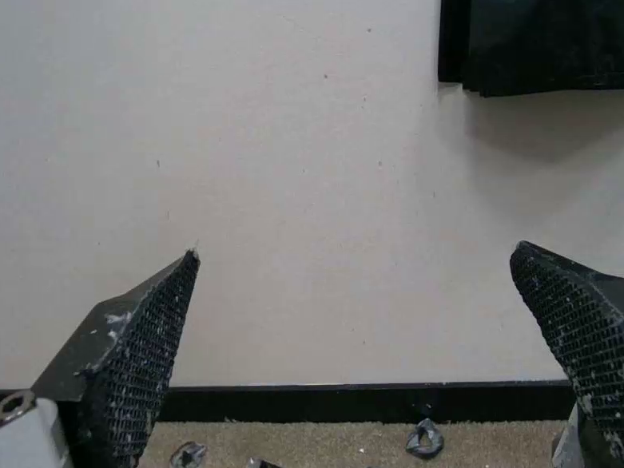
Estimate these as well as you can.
> What's the z-distance of point x=187, y=81 from the camera? (in millimetres) No need to be exact. Format: JSON
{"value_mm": 559}
> Checking: how far is point x=279, y=420 from my camera right now? (in millimetres) No need to be exact. Format: JSON
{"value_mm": 674}
> What's the camera depth reading for point x=29, y=271? (in millimetres) No need to be exact. Format: JSON
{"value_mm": 667}
> Where along the depth axis is point x=616, y=224, counting from the camera? (in millimetres) No need to be exact. Format: JSON
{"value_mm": 536}
> Find the distance between point x=21, y=120 and the camera. (in millimetres) No need to be exact. Format: JSON
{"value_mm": 602}
> how far is it point x=21, y=120 to point x=83, y=245
(in millimetres) No need to be exact. Format: JSON
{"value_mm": 166}
> how far between point x=616, y=224 and point x=279, y=420
(in millimetres) No need to be exact. Format: JSON
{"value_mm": 566}
